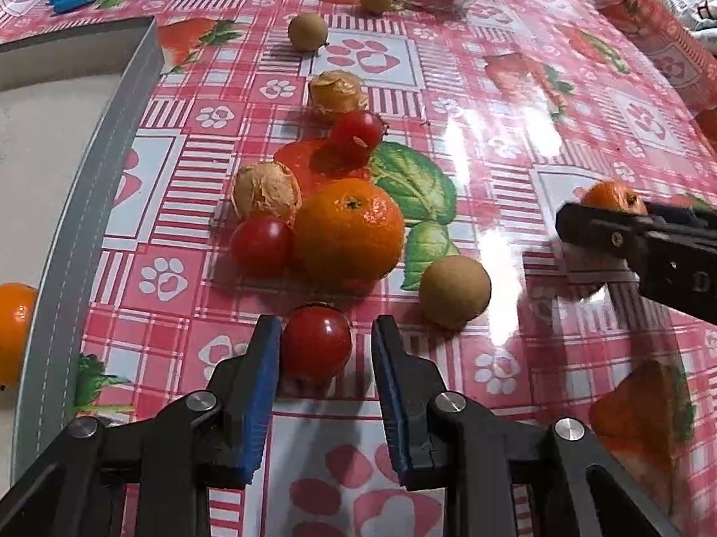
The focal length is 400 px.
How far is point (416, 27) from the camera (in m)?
0.276
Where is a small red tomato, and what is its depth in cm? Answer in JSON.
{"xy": [318, 343], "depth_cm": 11.4}
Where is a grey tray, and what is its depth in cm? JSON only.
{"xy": [85, 236], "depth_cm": 13.1}
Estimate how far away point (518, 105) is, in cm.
22.8
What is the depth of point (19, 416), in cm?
7.4
